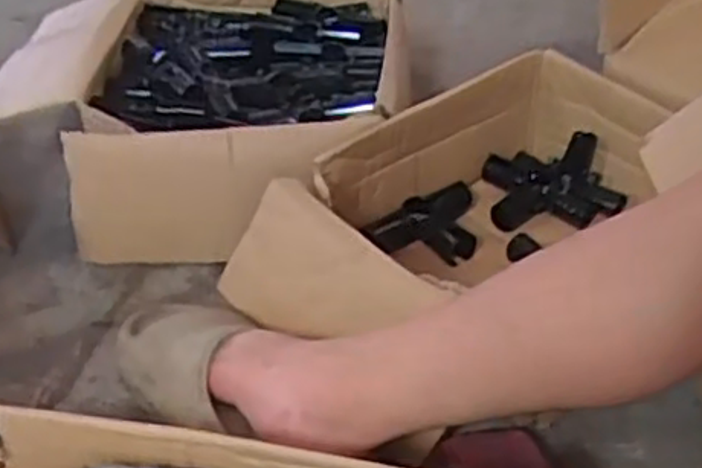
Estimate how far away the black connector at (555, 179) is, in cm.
100.9
